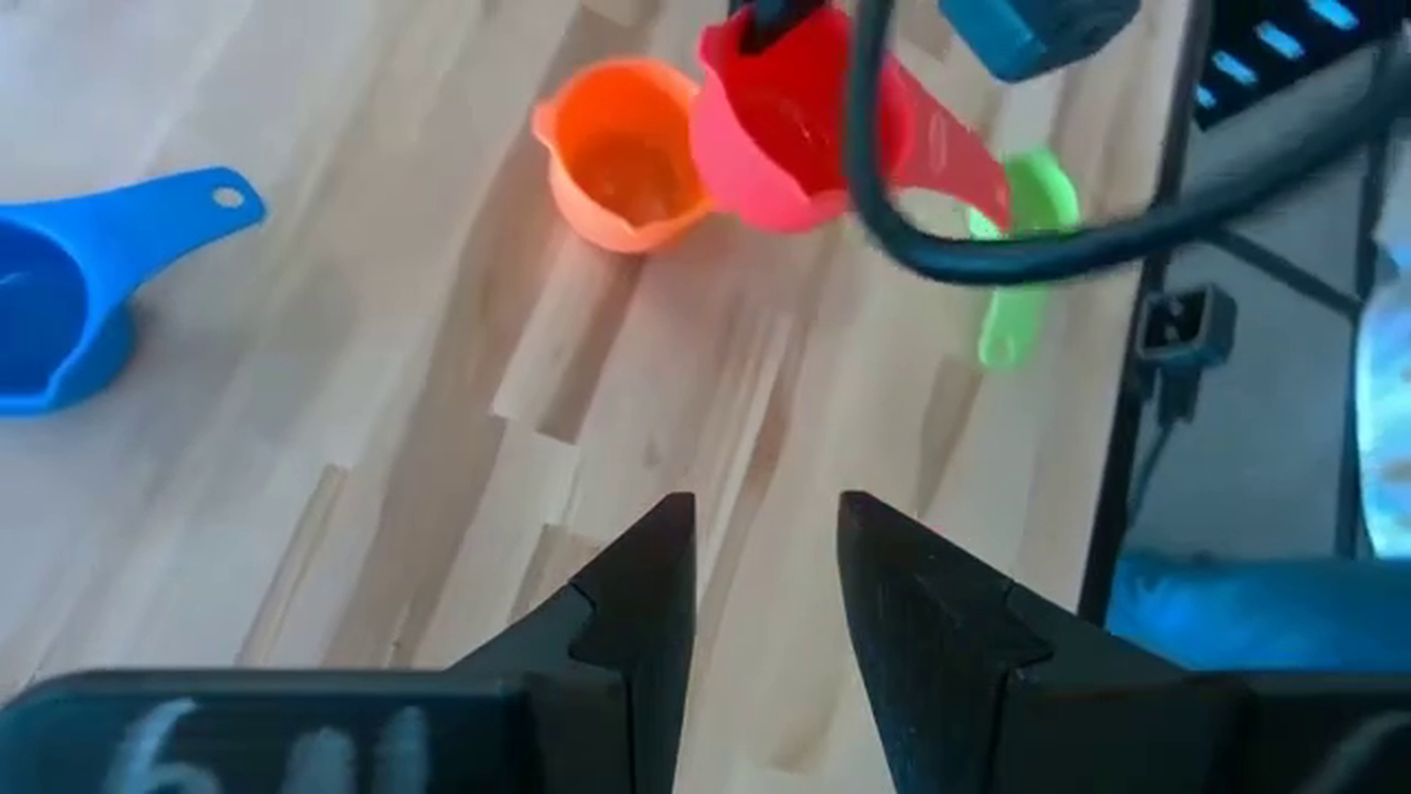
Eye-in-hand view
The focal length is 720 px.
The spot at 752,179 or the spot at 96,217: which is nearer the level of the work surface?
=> The spot at 96,217.
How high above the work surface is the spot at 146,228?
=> About 45 millimetres.
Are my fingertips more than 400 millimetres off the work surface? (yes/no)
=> No.
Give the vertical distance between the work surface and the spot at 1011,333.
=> About 25 millimetres.
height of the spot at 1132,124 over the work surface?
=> About 0 millimetres.
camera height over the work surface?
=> About 357 millimetres.
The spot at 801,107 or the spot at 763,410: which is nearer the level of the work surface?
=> The spot at 763,410.
